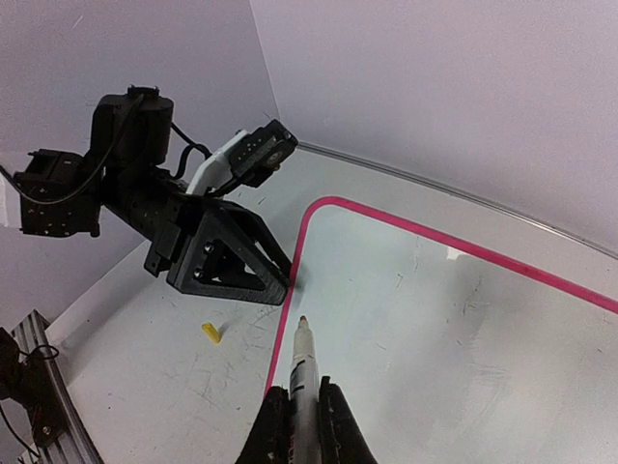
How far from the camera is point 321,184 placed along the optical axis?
26.31 inches

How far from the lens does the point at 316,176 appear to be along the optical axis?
69.3cm

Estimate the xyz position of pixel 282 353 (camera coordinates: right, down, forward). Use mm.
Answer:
(-16, 102, 272)

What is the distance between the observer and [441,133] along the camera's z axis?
57.2 centimetres

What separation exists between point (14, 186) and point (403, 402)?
1.141 ft

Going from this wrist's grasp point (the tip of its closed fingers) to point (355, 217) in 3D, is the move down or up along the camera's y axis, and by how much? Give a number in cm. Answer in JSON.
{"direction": "up", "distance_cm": 6.1}

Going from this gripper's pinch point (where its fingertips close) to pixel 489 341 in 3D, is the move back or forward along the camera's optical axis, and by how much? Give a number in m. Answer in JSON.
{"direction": "forward", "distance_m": 0.075}

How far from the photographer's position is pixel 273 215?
0.628 m

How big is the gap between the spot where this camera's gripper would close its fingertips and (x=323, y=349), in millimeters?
148

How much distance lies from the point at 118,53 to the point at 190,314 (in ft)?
1.642

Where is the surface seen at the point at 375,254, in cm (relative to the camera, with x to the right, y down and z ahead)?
(4.8, 1.4, 21.3)

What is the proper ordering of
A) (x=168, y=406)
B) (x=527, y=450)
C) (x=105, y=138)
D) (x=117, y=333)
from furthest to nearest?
(x=117, y=333)
(x=168, y=406)
(x=105, y=138)
(x=527, y=450)

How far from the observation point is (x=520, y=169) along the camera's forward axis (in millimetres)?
490

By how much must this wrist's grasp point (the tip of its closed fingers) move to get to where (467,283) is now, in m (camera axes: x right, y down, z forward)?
(0.095, -0.022, 0.083)

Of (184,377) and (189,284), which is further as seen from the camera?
(184,377)

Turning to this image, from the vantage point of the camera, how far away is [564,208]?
18.07 inches

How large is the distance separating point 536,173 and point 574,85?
0.572 feet

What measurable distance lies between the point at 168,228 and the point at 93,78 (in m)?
0.483

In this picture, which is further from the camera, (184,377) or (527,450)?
(184,377)

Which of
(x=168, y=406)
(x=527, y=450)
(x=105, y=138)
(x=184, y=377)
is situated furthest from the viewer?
(x=184, y=377)

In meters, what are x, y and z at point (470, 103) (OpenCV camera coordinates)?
(0.288, -0.220, 0.489)

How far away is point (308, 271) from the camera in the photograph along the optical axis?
0.248 metres

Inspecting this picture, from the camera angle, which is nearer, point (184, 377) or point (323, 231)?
point (323, 231)

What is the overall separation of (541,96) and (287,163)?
542 mm

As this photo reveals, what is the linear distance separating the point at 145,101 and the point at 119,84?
40.0 centimetres

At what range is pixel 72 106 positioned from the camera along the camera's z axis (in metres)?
0.480

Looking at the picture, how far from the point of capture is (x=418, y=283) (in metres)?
0.195
